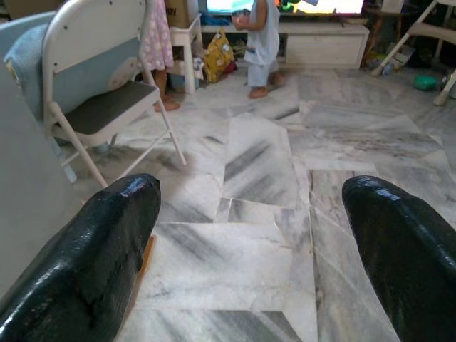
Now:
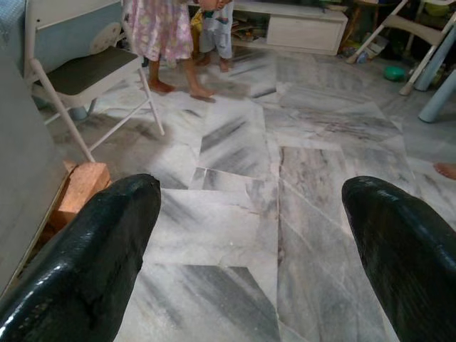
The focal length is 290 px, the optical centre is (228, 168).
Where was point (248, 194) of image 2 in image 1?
[277, 225]
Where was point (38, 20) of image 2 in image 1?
[55, 63]
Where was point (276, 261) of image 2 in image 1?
[315, 304]
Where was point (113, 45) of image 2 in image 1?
[132, 79]
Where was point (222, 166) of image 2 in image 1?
[248, 195]
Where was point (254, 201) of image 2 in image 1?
[285, 233]
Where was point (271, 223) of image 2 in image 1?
[306, 258]
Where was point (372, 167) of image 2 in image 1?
[413, 188]
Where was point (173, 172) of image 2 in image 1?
[196, 205]
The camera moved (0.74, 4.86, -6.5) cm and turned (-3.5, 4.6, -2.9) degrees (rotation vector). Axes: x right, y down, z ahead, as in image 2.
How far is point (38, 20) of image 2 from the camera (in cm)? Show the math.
In image 1: (55, 63)
Lens distortion: small
Without the rotation = (55, 63) rotated by (3.5, -4.6, 2.9) degrees = (23, 26)
Shift in x = 23 - 38 = -15 px
Pixels from centre = 23 - 228 = -205 px
Depth = (focal length * move right - pixels from centre * move ahead) / shift = (290 * 0.74 - (-205) * (-6.5)) / (-15) = (214.6 - 1332.5) / (-15) = -1117.9 / (-15) = 74.5 cm
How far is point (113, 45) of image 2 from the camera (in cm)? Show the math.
In image 1: (132, 79)
Lens distortion: small
Without the rotation = (132, 79) rotated by (3.5, -4.6, 2.9) degrees = (108, 51)
Shift in y = 51 - 45 = 6 px, too small to triangulate
Estimated depth: about 112.5 cm
